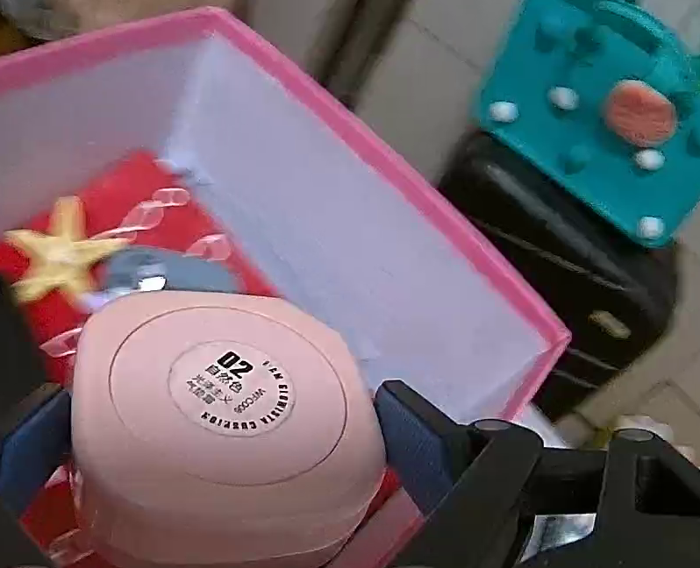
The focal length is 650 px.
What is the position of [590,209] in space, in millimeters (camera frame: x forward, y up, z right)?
(793, 89, 310)

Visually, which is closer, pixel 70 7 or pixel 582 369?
pixel 582 369

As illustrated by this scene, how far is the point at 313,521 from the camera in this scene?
0.120 meters

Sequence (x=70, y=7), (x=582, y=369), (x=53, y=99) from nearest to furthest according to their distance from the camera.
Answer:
(x=53, y=99) → (x=582, y=369) → (x=70, y=7)

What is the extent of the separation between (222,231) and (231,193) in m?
0.020

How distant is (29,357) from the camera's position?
23.8 centimetres

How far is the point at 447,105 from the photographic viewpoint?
1.007 meters

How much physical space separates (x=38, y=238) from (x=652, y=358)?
3.347ft

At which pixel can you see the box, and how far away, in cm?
(141, 31), 24.7 cm

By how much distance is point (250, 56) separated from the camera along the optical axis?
27.2 centimetres

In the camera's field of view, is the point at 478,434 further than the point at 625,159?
No

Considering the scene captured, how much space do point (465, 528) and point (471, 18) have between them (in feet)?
3.118

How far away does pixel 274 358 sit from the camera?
0.142 m

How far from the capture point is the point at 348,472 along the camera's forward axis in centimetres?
12.6

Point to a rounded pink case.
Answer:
(219,412)

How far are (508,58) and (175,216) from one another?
0.558 metres

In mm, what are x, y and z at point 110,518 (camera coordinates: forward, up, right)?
(113, -45, -44)

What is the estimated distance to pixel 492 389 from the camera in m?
0.266

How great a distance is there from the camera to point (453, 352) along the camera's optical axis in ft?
0.896
